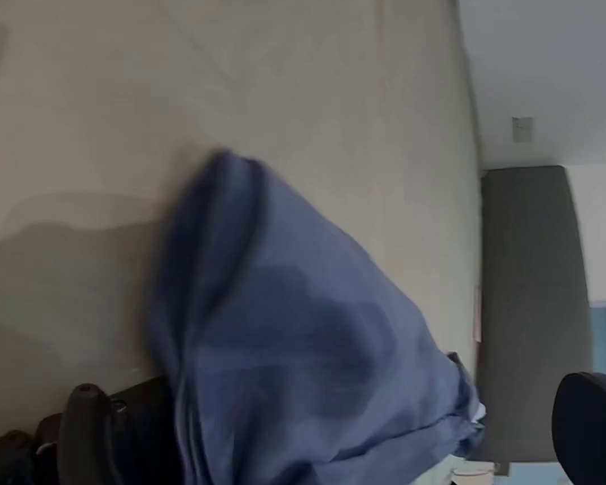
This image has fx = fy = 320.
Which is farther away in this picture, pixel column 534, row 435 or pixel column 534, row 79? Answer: pixel column 534, row 79
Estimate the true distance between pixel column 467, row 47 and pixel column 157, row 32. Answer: 1429 mm
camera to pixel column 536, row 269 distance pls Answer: 1141 mm
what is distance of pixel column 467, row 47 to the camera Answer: 1054 mm
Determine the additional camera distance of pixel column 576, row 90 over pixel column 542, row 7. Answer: 209 mm
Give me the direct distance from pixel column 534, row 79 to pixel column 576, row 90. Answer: 224 mm
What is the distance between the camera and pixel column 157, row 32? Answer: 76 mm
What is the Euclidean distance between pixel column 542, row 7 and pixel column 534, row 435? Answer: 1669 mm
